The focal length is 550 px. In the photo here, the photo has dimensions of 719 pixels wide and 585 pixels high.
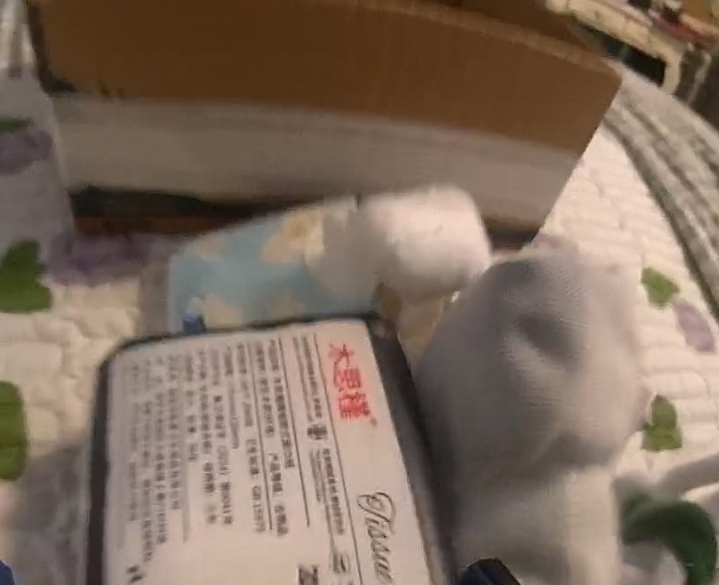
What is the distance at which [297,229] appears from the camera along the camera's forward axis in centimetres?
18.8

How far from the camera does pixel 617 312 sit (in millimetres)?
123

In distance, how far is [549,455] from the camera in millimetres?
111

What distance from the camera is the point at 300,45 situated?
166 millimetres

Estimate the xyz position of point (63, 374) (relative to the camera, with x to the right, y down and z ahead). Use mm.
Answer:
(-102, 26, 170)

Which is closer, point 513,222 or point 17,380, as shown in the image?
point 17,380

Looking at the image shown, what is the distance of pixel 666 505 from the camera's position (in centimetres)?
13.3

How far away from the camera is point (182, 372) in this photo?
124mm

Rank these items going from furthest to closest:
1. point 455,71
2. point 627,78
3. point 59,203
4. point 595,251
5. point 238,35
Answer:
point 627,78 > point 595,251 > point 59,203 > point 455,71 > point 238,35

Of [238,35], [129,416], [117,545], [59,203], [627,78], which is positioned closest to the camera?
[117,545]

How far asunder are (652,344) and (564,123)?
0.132 metres

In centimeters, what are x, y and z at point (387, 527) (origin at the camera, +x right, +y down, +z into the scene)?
(0.7, 4.6, 10.2)

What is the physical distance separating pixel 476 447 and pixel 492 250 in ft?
0.512

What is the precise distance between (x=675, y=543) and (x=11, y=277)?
0.252 meters

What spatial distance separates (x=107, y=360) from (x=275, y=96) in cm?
10.4

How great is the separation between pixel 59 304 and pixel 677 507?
22.3 cm

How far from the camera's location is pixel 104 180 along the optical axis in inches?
7.52

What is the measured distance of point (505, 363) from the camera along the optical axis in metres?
0.118

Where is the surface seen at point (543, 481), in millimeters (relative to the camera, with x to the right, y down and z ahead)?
(42, 39, 112)

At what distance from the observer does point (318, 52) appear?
0.169 m

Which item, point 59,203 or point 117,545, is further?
point 59,203

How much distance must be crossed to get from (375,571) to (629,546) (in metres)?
0.088

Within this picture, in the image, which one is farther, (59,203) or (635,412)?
(59,203)
